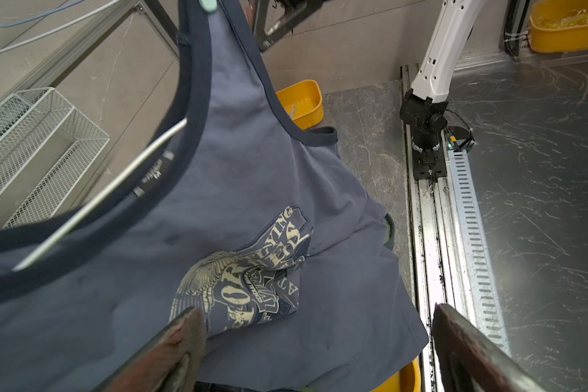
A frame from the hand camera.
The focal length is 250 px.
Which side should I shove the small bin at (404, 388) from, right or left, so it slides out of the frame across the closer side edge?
Left
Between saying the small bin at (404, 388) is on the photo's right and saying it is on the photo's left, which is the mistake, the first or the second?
The second
